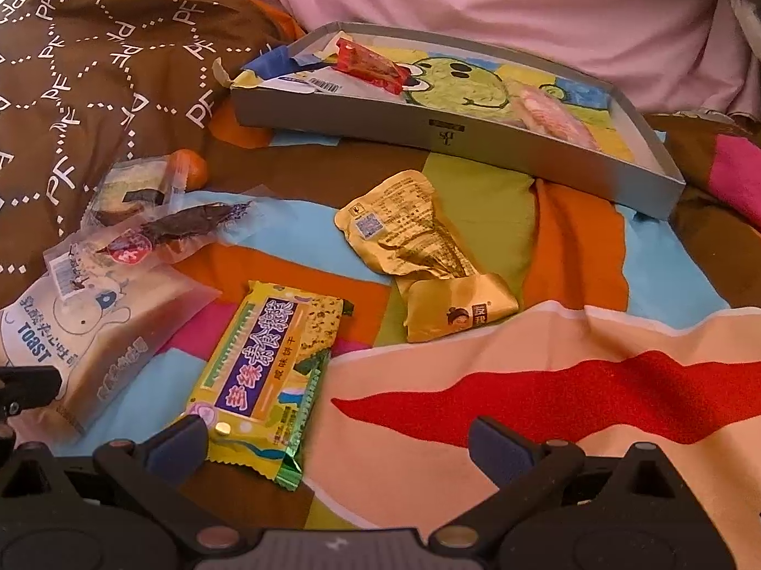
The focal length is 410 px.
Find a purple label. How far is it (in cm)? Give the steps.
Pixel: (256, 359)
Edges: (242, 348), (274, 363)
Size in the image = √((274 - 242)² + (363 - 348)²) = 35 px
Real size ≈ 1.6 cm
Depth = focal length × real size / size in the image = 410 × 1.6 / 35 = 18.7 cm
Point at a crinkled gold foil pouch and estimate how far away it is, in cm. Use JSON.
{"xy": [400, 230], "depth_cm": 22.2}
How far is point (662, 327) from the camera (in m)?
0.176
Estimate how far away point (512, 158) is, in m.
0.240
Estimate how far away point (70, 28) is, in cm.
26.8
